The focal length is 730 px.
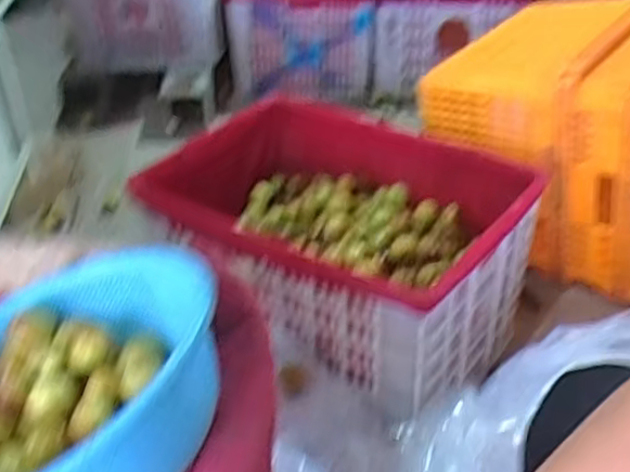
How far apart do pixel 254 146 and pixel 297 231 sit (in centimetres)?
14.8

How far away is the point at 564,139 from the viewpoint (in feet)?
3.569

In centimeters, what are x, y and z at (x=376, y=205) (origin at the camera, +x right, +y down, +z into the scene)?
(9.6, -4.8, 113.3)

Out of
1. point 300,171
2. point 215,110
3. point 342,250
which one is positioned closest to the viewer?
point 342,250

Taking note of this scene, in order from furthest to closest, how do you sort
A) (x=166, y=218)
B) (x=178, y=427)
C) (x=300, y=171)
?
(x=300, y=171) > (x=166, y=218) > (x=178, y=427)

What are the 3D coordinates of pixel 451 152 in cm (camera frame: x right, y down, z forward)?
(20.8, -12.8, 110.7)

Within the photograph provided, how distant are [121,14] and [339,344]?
3.906ft

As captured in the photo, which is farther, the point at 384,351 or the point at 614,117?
the point at 614,117

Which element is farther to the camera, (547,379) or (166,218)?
(166,218)

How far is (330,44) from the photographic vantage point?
1917 mm

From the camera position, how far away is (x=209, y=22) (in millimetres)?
1810

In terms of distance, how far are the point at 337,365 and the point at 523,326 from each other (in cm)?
47.7

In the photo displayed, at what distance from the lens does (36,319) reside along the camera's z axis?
618mm

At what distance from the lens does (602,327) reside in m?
0.878

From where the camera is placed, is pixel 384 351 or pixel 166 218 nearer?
pixel 384 351

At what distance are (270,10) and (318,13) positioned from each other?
122 mm

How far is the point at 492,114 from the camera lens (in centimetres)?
118.2

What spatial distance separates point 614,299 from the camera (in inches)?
47.51

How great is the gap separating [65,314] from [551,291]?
2.772 ft

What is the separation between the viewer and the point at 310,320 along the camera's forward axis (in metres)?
0.917

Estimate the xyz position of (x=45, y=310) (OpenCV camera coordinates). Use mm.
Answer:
(-225, 62, 625)

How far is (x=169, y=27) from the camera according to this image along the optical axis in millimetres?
1762

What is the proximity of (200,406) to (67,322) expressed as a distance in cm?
16.3
